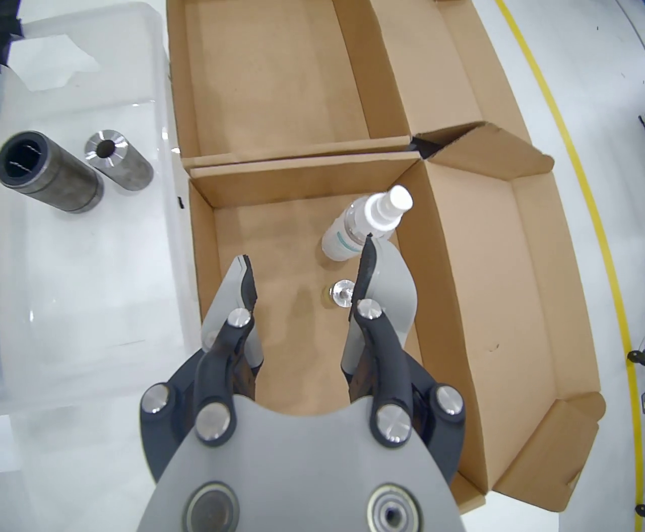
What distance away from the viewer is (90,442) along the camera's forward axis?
21.5 centimetres

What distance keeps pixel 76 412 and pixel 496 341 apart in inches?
16.73

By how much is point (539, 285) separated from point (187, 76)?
20.30 inches

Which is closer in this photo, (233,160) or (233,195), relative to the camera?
(233,160)

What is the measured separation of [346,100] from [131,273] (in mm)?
320

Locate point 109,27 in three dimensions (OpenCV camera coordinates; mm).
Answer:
(-177, -197, 182)

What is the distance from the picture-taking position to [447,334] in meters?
0.23

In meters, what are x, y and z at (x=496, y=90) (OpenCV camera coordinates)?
(0.280, -0.258, 0.349)

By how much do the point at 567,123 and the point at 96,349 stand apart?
2173 mm

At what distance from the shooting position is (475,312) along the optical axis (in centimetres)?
22.5

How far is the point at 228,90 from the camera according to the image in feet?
0.91

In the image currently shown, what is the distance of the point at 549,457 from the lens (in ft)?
0.72

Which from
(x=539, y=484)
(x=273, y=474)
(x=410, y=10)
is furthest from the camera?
(x=410, y=10)

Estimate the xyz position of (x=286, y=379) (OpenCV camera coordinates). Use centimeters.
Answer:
(-3.0, 12.6, 24.6)

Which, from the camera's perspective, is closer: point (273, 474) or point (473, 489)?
point (273, 474)

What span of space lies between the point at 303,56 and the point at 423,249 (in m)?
0.29

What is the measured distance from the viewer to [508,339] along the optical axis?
0.25 m

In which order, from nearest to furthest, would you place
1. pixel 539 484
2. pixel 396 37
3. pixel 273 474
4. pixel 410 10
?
1. pixel 273 474
2. pixel 539 484
3. pixel 396 37
4. pixel 410 10

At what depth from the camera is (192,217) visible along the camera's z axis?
0.612ft

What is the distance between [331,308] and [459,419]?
20.1 cm

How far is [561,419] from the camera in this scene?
266 millimetres

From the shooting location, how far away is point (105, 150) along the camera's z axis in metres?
0.21

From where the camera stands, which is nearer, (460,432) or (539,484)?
(460,432)
